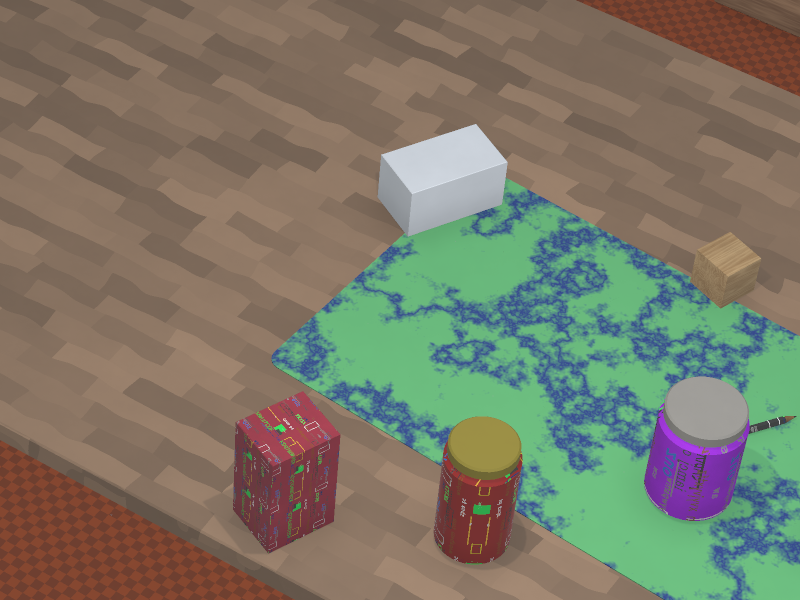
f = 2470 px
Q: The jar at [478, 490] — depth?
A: 2.30 m
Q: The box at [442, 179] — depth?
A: 2.67 m
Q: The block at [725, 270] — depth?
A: 2.62 m
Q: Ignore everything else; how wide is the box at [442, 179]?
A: 0.09 m
